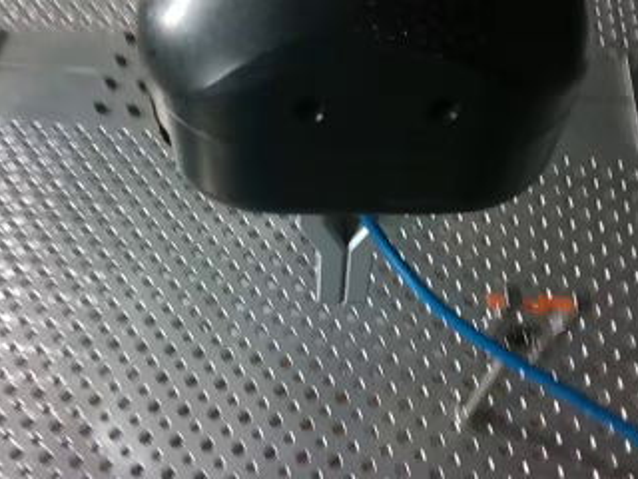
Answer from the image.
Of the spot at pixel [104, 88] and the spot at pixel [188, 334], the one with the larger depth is the spot at pixel [104, 88].
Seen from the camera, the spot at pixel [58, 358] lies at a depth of 40.6 cm.
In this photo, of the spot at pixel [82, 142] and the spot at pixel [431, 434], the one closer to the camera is the spot at pixel [431, 434].
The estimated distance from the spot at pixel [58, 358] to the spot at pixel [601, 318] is 36.6 cm.
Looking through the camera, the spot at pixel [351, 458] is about 36.5 cm away.
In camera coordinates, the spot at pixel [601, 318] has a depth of 40.9 cm.
